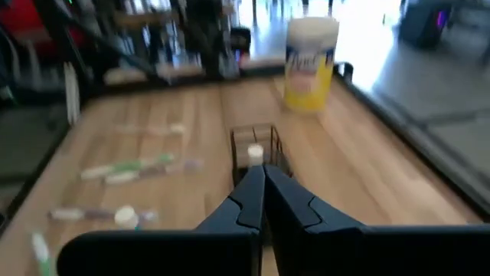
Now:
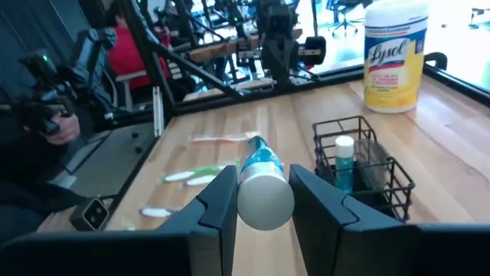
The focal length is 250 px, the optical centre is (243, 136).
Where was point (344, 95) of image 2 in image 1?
[268, 91]
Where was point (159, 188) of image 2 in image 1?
[73, 186]
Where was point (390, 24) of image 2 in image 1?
[306, 37]
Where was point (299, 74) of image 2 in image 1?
[228, 63]
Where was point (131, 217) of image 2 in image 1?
[37, 220]
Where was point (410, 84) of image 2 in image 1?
[320, 92]
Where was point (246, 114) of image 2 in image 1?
[173, 103]
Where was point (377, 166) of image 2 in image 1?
hidden
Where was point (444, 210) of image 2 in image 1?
hidden
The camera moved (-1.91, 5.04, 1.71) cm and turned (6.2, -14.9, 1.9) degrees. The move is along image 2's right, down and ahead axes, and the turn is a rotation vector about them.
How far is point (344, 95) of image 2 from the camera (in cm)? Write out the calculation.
In image 1: (268, 91)
Lens distortion: small
With the camera's turn undone = (268, 91) rotated by (-6.2, 14.9, -1.9) degrees = (335, 115)
Parallax in y = 115 - 95 = 20 px
Pixels from centre = 115 - 136 = -21 px
Depth = (focal length · move down - pixels from centre · move ahead) / parallax = (250 · 5.04 - (-21) · 1.71) / 20 = (1260 - (-35.91)) / 20 = 1295.91 / 20 = 64.8 cm
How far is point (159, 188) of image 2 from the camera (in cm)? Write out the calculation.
In image 1: (73, 186)
Lens distortion: small
With the camera's turn undone = (73, 186) rotated by (-6.2, 14.9, -1.9) degrees = (154, 211)
Parallax in y = 211 - 188 = 23 px
Pixels from centre = 211 - 136 = 75 px
Depth = (focal length · move down - pixels from centre · move ahead) / parallax = (250 · 5.04 - 75 · 1.71) / 23 = (1260 - 128.25) / 23 = 1131.75 / 23 = 49.2 cm
